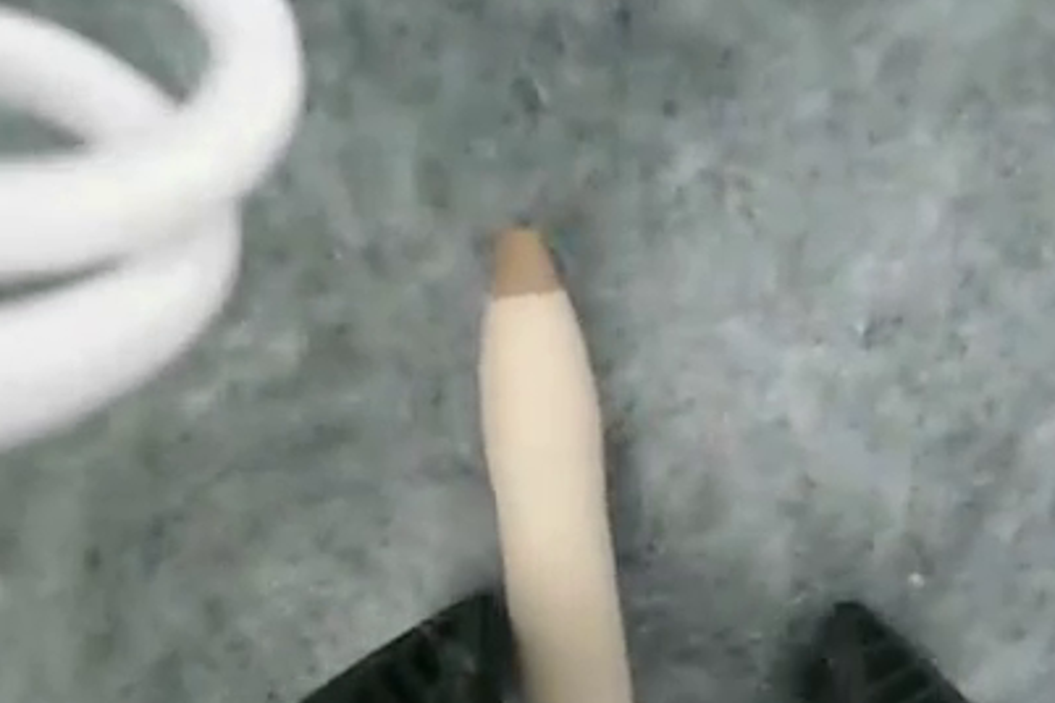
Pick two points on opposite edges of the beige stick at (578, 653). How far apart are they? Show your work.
Actual size ≈ 1.0 cm
Edges: (521, 660), (626, 648)
Size in the image = √((626 - 521)² + (660 - 648)²) = 106 px
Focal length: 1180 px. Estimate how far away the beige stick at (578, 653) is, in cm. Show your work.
Depth = focal length × actual size / size in the image = 1180 × 1.0 / 106 = 11.1 cm
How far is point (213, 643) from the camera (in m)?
0.117
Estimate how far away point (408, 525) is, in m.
0.116
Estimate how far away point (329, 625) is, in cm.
11.8
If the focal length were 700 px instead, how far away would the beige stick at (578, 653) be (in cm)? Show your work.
Depth = focal length × actual size / size in the image = 700 × 1.0 / 106 = 6.6 cm
